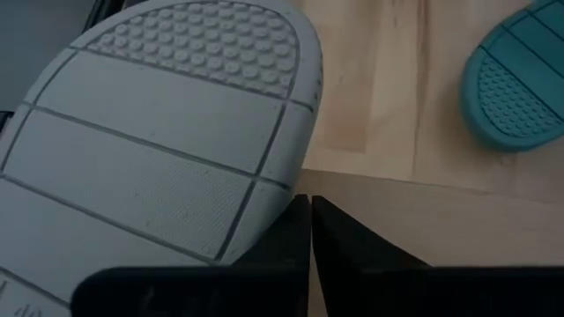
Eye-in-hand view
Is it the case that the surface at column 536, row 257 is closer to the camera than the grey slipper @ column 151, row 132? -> no
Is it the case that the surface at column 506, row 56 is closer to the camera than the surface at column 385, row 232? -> no
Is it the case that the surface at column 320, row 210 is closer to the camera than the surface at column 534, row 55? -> yes
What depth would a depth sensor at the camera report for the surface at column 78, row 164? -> 92 mm
